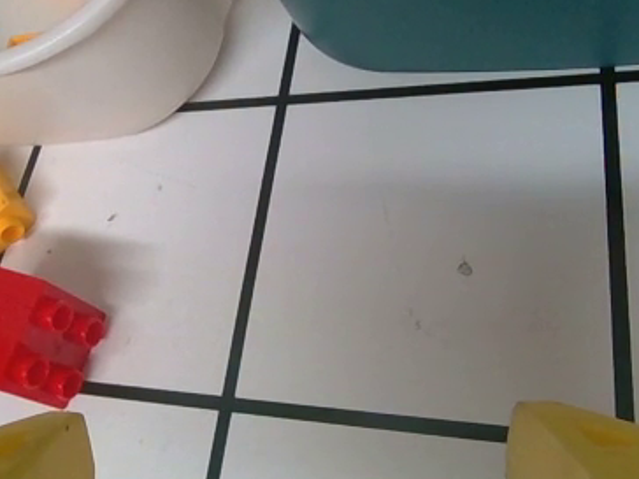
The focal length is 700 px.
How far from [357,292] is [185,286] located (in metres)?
0.06

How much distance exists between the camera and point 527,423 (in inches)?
3.50

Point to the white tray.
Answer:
(123, 62)

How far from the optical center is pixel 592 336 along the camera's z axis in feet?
0.57

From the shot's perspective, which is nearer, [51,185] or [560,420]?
[560,420]

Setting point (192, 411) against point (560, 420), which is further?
point (192, 411)

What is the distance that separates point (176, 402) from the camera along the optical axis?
0.652 ft

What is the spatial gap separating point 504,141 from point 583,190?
26 mm

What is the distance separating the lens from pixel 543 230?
18.6 cm

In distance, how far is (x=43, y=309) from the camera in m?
0.19

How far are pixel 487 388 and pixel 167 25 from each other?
0.14 metres

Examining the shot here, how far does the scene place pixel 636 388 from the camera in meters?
0.17

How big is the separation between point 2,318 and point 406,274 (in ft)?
0.37

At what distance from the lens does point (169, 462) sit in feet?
0.63

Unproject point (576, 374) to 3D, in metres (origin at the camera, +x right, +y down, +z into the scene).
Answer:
(0.061, 0.032, 0.170)

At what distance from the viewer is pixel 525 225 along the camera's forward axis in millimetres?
188

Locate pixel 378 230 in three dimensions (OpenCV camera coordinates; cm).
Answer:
(1.7, -0.3, 20.1)

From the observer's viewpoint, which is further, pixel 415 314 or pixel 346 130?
pixel 346 130
